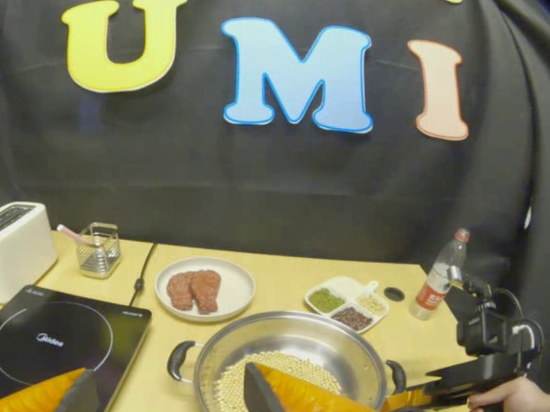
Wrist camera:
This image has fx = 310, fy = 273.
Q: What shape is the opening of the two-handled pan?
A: The opening of the pan is round.
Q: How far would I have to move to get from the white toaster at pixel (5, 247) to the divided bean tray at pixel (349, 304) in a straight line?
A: Approximately 74.8 cm
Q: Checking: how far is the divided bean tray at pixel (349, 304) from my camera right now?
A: Approximately 65.3 cm
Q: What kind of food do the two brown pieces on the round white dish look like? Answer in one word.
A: Meat
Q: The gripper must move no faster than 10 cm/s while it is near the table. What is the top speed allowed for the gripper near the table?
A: The top speed allowed is 10 cm/s.
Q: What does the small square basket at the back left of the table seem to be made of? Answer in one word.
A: Metal
